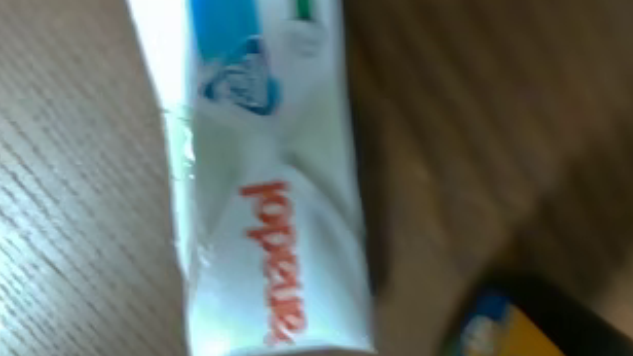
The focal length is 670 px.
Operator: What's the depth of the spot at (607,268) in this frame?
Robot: ~0.214 m.
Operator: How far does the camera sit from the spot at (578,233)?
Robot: ~0.210 m.
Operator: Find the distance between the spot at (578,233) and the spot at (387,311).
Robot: ~0.065 m.
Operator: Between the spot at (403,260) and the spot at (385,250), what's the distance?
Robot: ~0.007 m.
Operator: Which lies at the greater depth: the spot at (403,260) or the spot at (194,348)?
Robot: The spot at (403,260).
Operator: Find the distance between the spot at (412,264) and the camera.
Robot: ~0.205 m.
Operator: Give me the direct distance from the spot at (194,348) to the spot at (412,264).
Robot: ~0.072 m.
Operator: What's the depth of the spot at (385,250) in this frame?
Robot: ~0.203 m.
